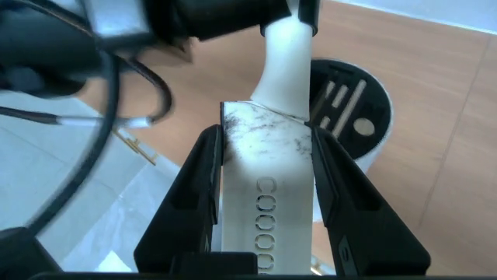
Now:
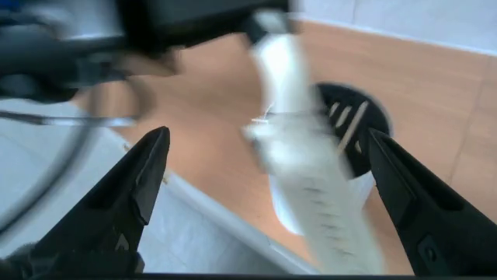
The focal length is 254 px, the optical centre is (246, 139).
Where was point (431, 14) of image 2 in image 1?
out of view
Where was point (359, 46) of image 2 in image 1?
[356, 21]
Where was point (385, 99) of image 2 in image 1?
[381, 78]
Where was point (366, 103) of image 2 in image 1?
[364, 81]
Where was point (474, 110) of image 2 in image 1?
[471, 90]
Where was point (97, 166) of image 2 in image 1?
[82, 145]
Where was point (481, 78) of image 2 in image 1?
[480, 57]
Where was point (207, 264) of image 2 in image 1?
hidden
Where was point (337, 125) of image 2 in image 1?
[334, 105]
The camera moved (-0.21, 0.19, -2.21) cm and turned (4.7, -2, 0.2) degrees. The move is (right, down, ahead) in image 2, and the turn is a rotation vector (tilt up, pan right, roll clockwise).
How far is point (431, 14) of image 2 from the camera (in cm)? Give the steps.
Match in image 1: out of view, so can't triangulate
Depth ~ 59.3 cm
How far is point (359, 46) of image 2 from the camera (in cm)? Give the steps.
Match in image 1: (356, 21)
Lens distortion: small
Corrected for the turn = (356, 21) rotated by (-4.7, 2, -0.2) degrees = (362, 43)
Disparity in x = 362 - 359 = 3 px, too small to triangulate
Depth ~ 71.2 cm
